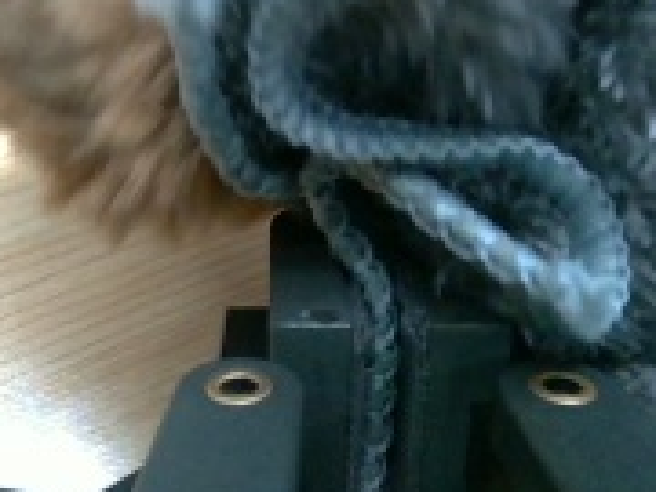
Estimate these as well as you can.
Less than 4 cm between the lens and the spot at 574,293?
Answer: nope
The spot at 286,293 from the spot at 329,12, distance, in centimeters? Number only.
Answer: 3
What's the z-distance of the spot at 570,304 from the camera, in centimeters? Number only.
Answer: 8
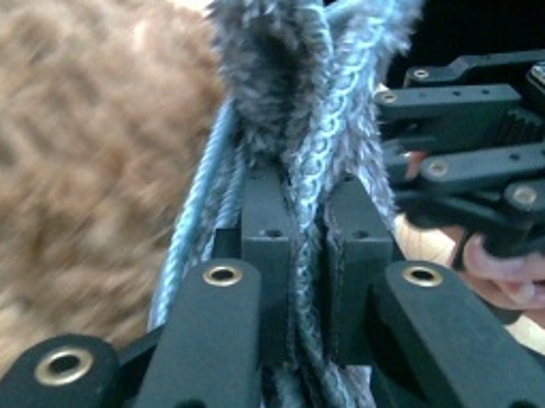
Less than 5 cm between the lens and the spot at 263,77?
Answer: nope
The spot at 263,77 from the spot at 362,270, distance, in centimeters? Number only.
Answer: 5
What's the z-distance of the spot at 270,315 from the camera, in centimeters? Number only.
Answer: 8
